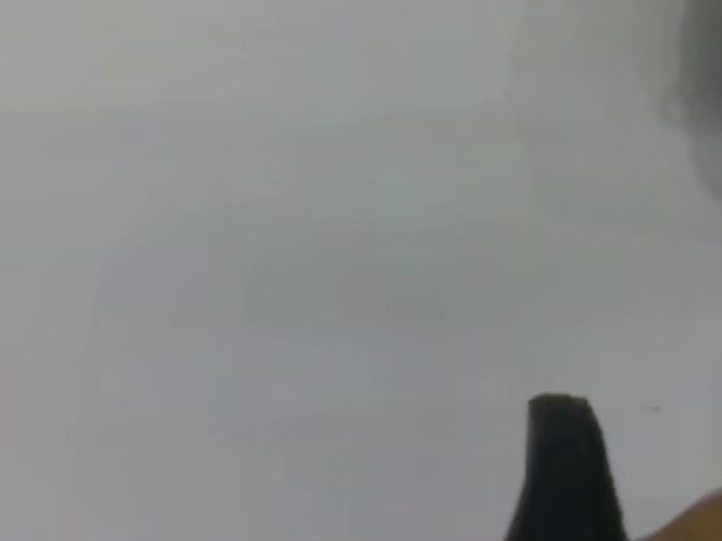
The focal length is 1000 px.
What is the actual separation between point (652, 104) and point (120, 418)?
0.324m

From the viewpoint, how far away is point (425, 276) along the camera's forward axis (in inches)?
20.08

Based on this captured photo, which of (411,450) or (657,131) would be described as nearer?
(411,450)

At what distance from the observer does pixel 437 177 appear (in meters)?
0.533

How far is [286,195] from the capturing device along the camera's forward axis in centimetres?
53.1

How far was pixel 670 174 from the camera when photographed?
0.528 metres

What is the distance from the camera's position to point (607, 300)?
1.642ft

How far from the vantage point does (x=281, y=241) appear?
20.50 inches

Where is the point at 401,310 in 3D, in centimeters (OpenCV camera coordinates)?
(2.0, 2.0, 50.3)

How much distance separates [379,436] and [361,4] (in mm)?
256

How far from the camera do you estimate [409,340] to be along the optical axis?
0.496 metres

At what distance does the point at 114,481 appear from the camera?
474mm

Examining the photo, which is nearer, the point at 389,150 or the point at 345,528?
the point at 345,528

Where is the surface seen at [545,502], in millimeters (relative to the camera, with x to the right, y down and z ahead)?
(18, 23, 98)

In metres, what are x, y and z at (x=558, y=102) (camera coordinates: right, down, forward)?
(0.110, -0.094, 0.549)

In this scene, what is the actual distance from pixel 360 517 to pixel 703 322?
193 millimetres

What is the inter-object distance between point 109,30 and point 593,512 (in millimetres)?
533

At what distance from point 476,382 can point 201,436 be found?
0.133 metres

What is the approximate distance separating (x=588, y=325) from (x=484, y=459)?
0.282ft

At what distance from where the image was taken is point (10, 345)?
50.4 cm
